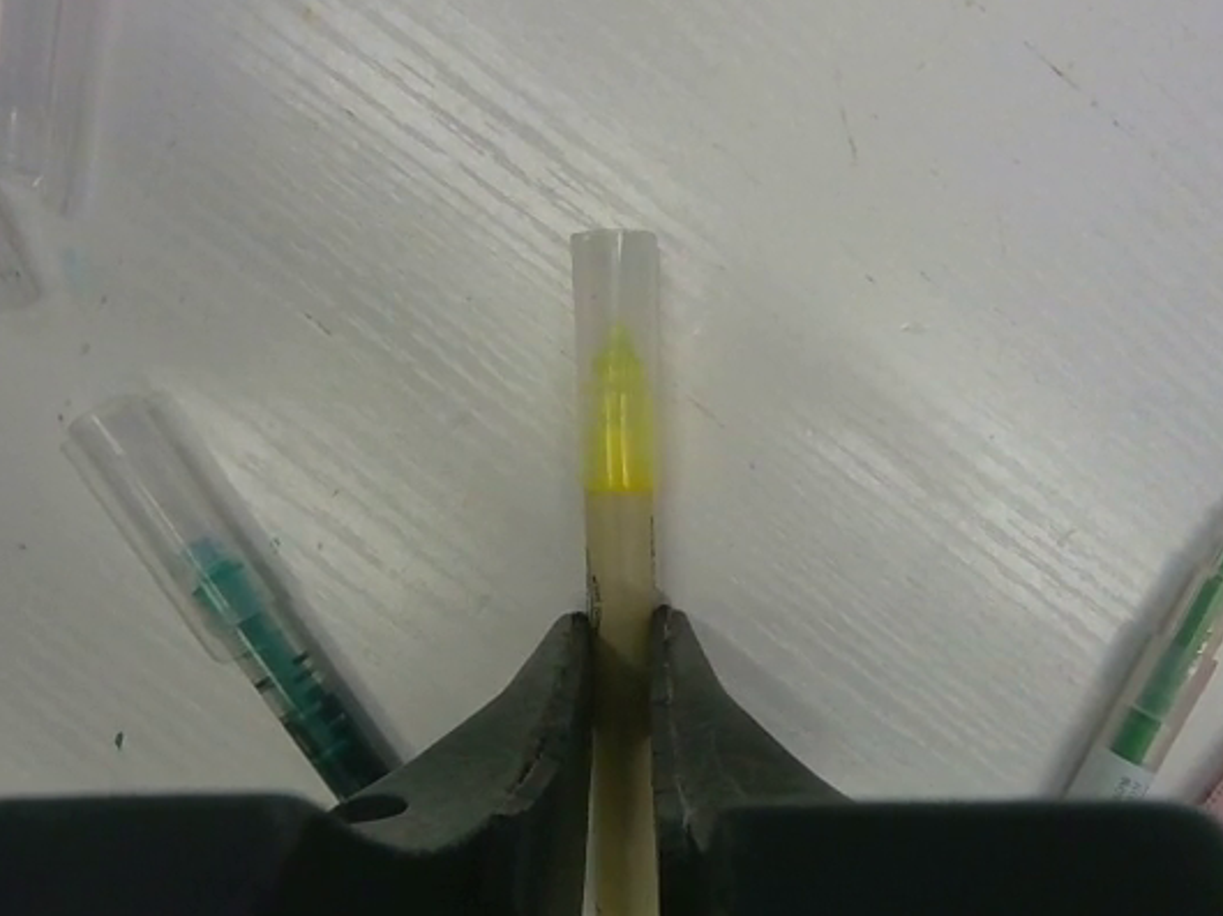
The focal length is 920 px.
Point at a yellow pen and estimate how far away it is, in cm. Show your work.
Location: (614, 261)
Edge pixels: (588, 601), (655, 600)
Span in pixels = √((655 − 588)² + (601 − 600)²) = 67 px
Real span ≈ 1.1 cm
Depth = focal length × real span / span in pixels = 920 × 1.1 / 67 = 15.1 cm
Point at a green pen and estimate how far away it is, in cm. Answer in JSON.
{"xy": [1173, 670], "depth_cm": 14.6}
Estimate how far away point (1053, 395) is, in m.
0.144
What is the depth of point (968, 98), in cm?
13.8
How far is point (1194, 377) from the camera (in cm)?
14.4
